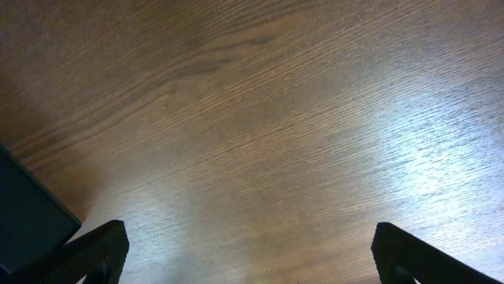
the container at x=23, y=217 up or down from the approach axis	down
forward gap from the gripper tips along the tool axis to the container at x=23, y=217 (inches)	5.6
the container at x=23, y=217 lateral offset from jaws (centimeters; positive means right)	-24.7
